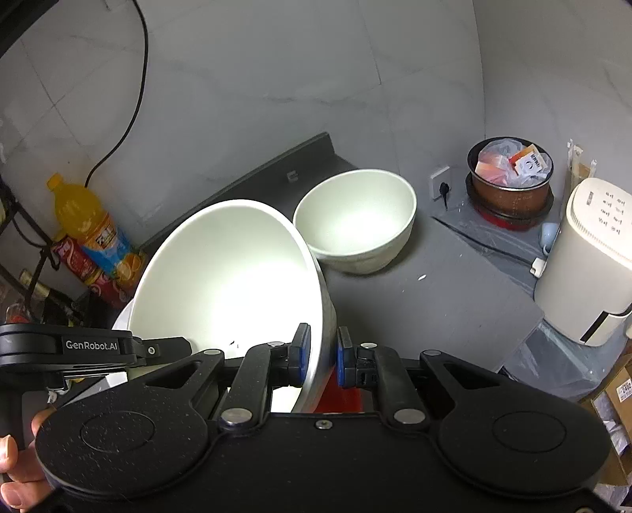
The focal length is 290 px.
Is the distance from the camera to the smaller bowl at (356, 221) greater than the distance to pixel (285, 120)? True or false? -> False
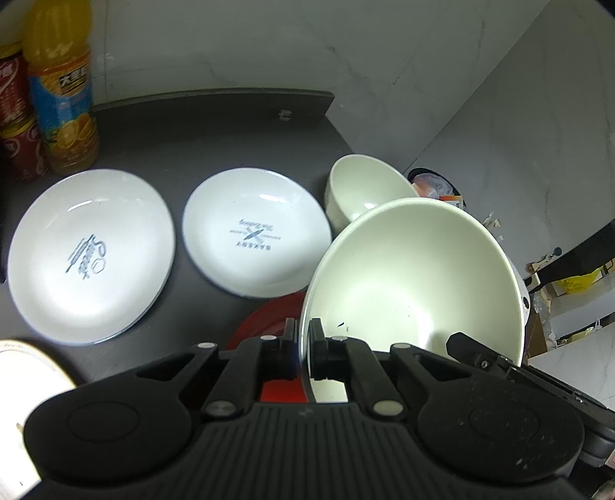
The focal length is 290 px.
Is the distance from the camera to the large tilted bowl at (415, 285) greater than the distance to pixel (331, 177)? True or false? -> False
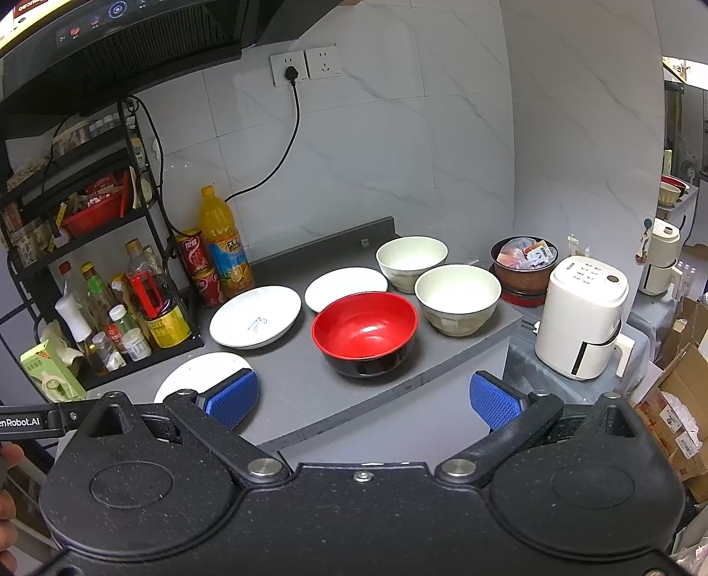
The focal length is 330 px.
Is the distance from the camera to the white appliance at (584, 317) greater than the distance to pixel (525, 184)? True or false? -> False
